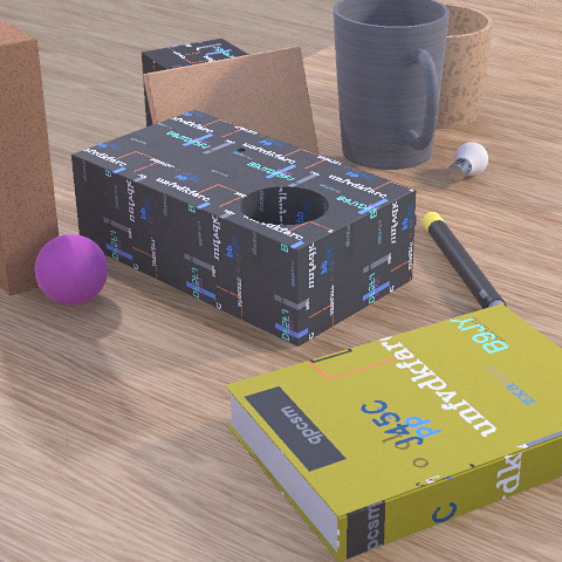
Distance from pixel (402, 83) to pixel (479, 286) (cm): 21.0
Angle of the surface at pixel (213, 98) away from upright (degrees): 20
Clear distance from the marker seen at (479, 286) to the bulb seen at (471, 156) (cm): 6.6
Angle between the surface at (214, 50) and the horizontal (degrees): 0
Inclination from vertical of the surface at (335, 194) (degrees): 90
